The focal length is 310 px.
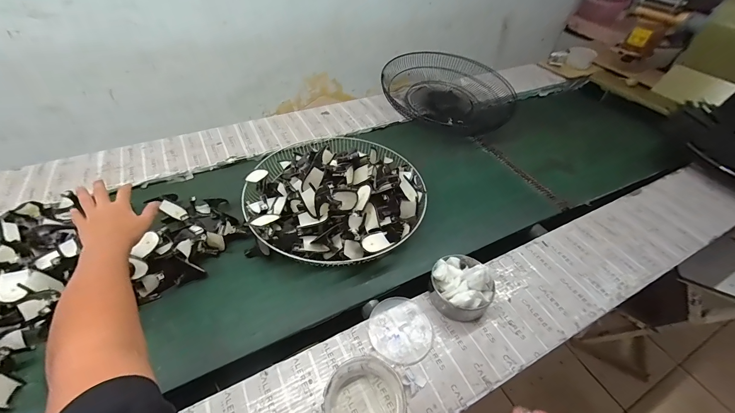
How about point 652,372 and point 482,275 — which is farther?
point 652,372

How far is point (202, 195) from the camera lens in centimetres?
83.7

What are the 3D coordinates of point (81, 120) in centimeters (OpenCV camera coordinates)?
(-140.4, -42.4, 151.5)

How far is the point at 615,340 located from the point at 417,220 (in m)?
1.380

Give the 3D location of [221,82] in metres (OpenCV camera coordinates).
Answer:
(-0.826, -0.699, 1.744)

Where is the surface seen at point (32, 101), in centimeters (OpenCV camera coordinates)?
(-153.4, -48.3, 141.4)

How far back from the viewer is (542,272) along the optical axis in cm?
68.0

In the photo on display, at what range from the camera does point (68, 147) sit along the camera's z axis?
1556 millimetres

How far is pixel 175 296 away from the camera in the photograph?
62.3 cm

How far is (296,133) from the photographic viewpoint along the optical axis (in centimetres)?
101.3

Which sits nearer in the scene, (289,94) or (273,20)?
(273,20)

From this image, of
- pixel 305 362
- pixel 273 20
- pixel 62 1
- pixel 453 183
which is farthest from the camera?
pixel 273 20

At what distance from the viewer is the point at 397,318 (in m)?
0.589

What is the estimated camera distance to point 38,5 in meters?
1.234

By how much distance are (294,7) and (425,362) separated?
1.782 m

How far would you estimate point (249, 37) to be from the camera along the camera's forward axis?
1.658 meters

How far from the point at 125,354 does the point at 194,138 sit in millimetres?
860

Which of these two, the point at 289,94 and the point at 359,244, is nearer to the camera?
the point at 359,244

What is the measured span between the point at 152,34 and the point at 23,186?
1042 mm

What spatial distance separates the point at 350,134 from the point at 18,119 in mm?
1613

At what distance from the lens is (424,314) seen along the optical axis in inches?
23.56

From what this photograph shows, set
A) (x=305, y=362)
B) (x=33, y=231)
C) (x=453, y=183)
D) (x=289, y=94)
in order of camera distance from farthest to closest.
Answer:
(x=289, y=94) > (x=453, y=183) > (x=33, y=231) > (x=305, y=362)

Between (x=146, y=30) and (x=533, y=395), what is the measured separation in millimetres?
2413
